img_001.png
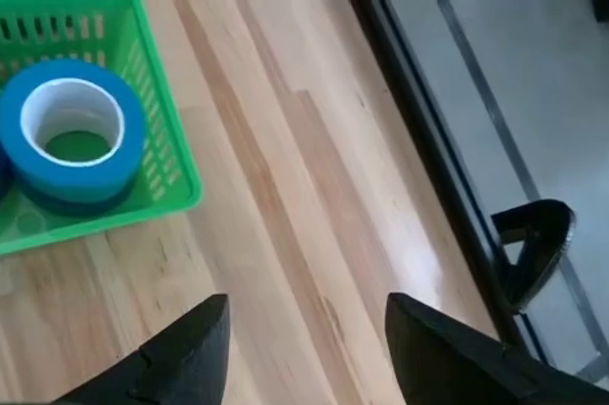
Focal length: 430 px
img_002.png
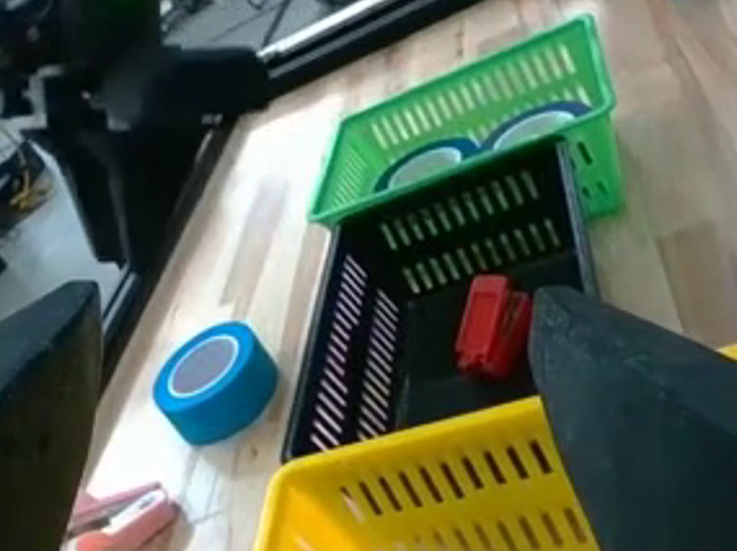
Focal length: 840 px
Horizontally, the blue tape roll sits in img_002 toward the left.
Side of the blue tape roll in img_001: left.
